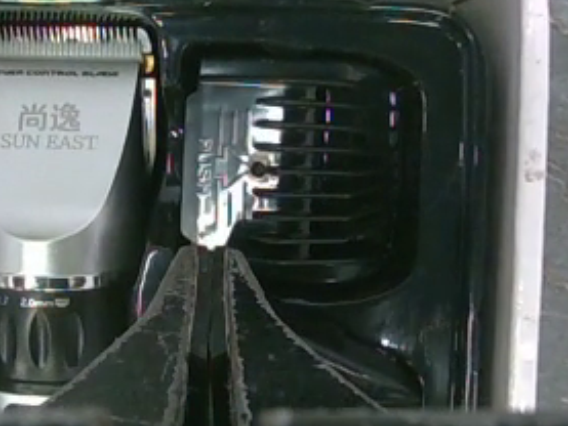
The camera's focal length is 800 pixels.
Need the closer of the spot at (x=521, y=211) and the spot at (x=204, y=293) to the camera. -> spot at (x=204, y=293)
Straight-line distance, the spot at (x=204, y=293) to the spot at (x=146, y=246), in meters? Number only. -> 0.051
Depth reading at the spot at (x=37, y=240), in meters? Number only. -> 0.169
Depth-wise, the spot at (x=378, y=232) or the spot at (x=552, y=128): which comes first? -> spot at (x=378, y=232)
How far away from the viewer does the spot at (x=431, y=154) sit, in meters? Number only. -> 0.164
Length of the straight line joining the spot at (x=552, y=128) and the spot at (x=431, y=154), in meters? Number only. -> 0.069
